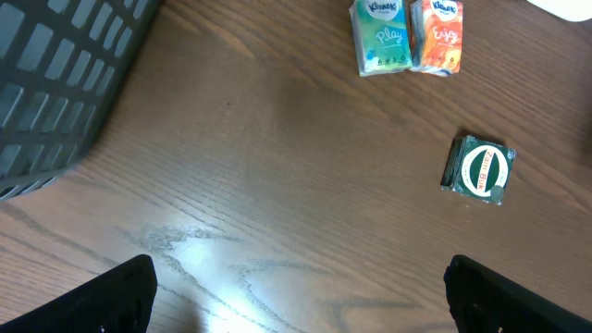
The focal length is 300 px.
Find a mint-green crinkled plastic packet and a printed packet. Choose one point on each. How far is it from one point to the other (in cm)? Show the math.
Mint-green crinkled plastic packet: pixel (379, 18), depth ~ 29.9 cm
Printed packet: pixel (437, 14), depth ~ 30.2 cm
Offset across the image ~ 5.9 cm
Depth offset = 30.2 - 29.9 = 0.3 cm
Straight-line distance = sqrt(offset across the image**2 + depth offset**2) = sqrt(5.9**2 + 0.3**2) = 5.9 cm
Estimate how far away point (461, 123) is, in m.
0.345
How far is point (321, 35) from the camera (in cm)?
32.4
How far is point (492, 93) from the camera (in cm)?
34.9
